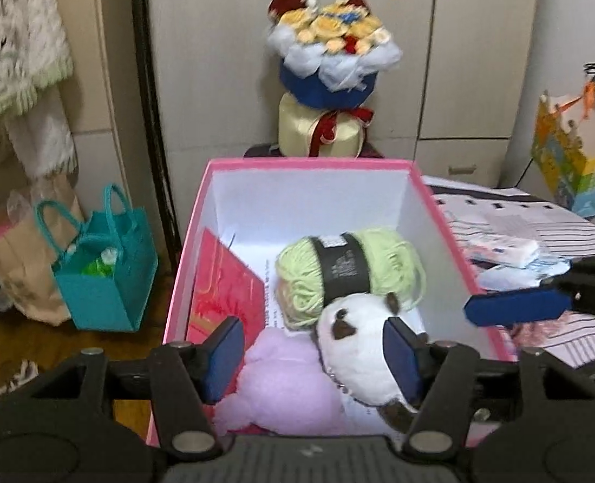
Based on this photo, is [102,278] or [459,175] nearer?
[102,278]

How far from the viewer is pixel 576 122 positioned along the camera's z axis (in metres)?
0.717

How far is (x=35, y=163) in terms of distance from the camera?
0.954 m

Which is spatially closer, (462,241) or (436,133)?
(462,241)

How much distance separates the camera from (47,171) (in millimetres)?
983

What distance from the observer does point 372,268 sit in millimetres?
336

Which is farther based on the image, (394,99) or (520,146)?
(520,146)

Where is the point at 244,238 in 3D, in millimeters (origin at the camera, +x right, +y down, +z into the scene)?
(-58, -3, 444)

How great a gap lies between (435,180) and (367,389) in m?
0.440

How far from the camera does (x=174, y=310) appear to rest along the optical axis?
9.59 inches

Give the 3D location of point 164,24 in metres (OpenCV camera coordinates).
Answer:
(-0.319, -0.511, 0.822)

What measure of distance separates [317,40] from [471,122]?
650 millimetres

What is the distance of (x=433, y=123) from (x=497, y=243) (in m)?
0.767

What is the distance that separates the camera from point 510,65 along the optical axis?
996 mm

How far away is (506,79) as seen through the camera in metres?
1.025

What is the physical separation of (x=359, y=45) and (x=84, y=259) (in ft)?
2.757

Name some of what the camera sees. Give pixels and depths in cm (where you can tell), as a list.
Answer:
- pink box (191, 244): 30.2 cm
- red booklet (224, 292): 33.1 cm
- flower bouquet (332, 76): 69.0 cm
- teal bag (105, 271)
- purple plush toy (289, 390): 25.9 cm
- green yarn ball (354, 271): 33.3 cm

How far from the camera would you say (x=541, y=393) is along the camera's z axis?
0.222 ft
